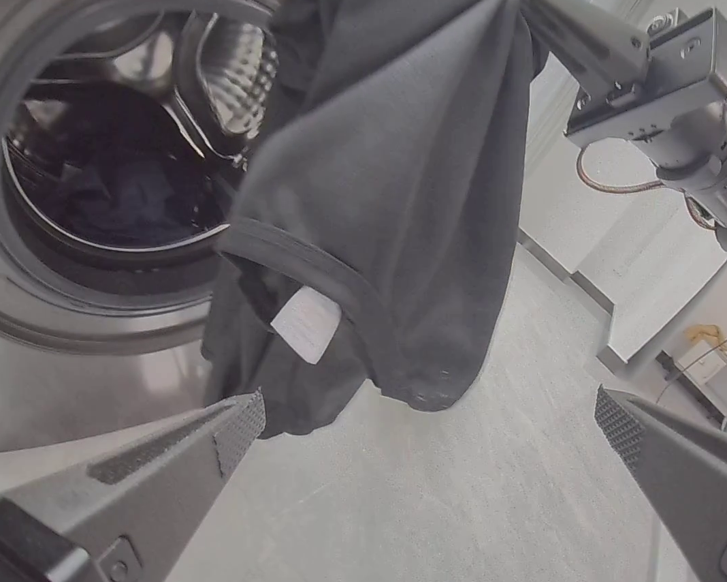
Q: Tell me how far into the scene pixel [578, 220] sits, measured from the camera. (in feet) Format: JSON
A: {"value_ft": 6.6}
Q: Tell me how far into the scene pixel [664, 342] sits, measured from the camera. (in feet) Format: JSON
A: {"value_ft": 4.7}
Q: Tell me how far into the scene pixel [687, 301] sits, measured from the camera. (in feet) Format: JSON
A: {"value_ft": 4.3}
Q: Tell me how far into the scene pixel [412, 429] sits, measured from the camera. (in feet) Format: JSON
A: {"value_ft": 2.7}
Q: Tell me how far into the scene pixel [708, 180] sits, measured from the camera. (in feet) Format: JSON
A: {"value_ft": 0.4}
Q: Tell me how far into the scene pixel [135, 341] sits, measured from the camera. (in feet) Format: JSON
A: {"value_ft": 1.2}
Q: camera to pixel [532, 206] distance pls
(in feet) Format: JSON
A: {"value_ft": 7.2}
